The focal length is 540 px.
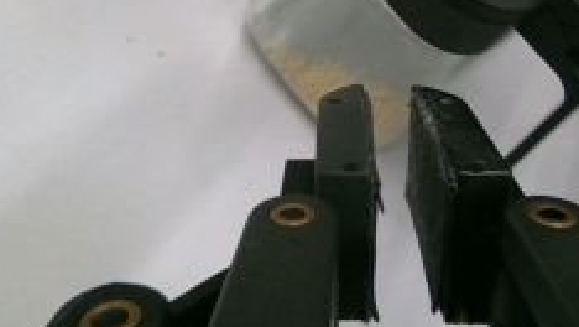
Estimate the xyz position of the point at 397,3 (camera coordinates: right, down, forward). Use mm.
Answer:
(26, -38, 125)

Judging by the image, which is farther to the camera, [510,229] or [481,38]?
[481,38]

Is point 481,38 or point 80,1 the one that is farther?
point 80,1

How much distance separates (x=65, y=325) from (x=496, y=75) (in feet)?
0.673

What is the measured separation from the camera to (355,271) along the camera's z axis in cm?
7.9

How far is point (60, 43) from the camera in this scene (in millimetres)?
176

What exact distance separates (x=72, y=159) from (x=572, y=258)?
0.140 metres

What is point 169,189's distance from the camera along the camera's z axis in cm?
16.7

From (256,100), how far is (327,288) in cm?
13.1

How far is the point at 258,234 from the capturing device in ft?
0.233

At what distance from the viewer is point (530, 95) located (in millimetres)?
224

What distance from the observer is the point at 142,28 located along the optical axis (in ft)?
0.608

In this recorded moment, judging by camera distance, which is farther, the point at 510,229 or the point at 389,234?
the point at 389,234

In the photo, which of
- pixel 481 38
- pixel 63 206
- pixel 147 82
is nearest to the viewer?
pixel 481 38

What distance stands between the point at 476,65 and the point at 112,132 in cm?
14.7

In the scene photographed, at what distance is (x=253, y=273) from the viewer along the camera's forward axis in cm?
6.4

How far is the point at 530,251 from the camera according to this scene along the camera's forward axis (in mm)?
63

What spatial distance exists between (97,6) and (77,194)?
0.219 ft

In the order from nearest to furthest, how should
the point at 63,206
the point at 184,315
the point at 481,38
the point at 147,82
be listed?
the point at 184,315
the point at 481,38
the point at 63,206
the point at 147,82

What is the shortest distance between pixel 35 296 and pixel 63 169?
35mm

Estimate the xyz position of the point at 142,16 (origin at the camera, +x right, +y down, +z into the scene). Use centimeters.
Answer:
(-5.1, -5.1, 18.7)

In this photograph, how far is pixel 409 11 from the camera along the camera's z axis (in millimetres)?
123

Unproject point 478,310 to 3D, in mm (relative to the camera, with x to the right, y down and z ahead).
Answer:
(29, 22, 81)
